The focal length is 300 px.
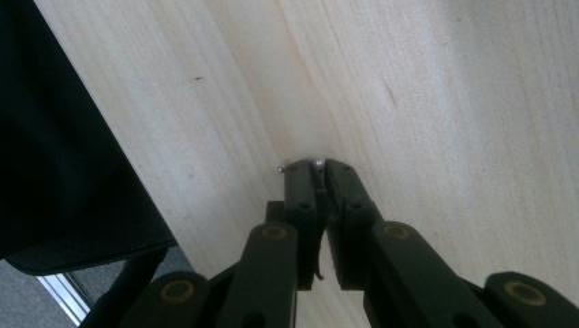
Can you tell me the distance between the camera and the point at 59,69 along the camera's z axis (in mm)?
178

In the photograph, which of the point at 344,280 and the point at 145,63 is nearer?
the point at 344,280

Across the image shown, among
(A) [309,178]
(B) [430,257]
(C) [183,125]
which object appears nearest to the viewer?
(B) [430,257]

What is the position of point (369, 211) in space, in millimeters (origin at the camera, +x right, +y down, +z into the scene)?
(19, 11, 71)

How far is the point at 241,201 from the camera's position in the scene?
4.33 inches

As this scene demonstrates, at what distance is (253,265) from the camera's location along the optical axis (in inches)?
2.34

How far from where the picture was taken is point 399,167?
0.104 metres

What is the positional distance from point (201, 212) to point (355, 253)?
63 mm

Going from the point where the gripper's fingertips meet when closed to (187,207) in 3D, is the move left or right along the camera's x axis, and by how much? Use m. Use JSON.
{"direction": "left", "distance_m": 0.047}

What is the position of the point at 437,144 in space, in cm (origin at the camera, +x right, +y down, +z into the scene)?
(5.1, -0.7, 10.1)

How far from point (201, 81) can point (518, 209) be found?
0.120 m

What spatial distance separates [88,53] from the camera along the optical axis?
9.7 cm

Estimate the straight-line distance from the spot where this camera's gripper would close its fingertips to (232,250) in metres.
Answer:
0.042

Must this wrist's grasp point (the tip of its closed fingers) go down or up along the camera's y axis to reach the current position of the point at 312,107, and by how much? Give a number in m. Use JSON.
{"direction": "up", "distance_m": 0.025}

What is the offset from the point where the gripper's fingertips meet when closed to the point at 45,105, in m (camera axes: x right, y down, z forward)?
(-0.163, -0.043, 0.074)

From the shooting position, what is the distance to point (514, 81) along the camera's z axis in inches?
3.69

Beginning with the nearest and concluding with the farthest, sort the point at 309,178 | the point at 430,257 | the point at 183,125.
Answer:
the point at 430,257 → the point at 309,178 → the point at 183,125

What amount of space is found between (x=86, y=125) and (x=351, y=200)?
19.7cm

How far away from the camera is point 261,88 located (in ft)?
0.320

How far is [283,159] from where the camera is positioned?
0.104 meters

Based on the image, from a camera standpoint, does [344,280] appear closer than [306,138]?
Yes

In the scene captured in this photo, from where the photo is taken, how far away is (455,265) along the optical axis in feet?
0.376

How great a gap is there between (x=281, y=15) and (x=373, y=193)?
0.219ft

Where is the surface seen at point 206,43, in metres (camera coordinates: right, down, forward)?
(-0.026, -0.038, 0.094)

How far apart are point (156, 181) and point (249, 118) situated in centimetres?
4.2

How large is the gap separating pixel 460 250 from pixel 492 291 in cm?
6.5
